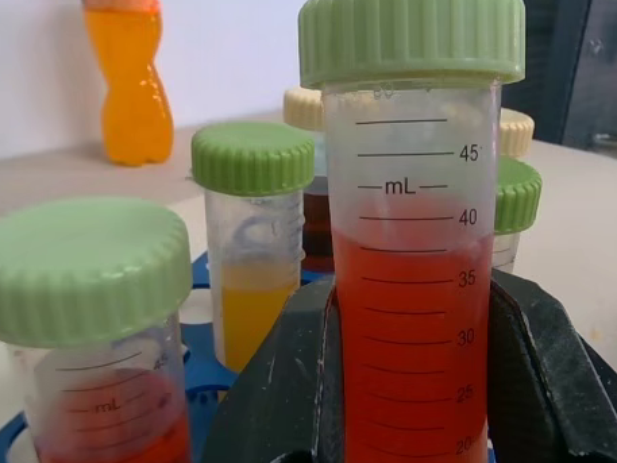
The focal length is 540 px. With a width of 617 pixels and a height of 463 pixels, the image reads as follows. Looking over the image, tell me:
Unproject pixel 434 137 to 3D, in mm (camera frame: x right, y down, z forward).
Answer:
(18, -13, 75)

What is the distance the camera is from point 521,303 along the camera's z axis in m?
0.078

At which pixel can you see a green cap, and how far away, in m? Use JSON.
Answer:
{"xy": [412, 34], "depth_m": 0.070}

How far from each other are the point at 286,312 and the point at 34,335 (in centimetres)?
4.1

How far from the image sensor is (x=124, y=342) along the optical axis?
9.1 cm

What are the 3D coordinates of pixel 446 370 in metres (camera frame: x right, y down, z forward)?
(0.021, 0.021, 0.080)

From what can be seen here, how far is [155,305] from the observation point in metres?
0.090

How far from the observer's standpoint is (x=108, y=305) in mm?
85

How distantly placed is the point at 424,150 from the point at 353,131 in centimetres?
1.1

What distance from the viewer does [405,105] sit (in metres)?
0.074

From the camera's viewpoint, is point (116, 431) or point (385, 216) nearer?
point (385, 216)

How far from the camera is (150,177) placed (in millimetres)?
478

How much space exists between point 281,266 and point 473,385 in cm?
8.9

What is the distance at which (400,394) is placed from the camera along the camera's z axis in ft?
0.268

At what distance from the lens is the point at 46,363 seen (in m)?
0.094

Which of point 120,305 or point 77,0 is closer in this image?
point 120,305
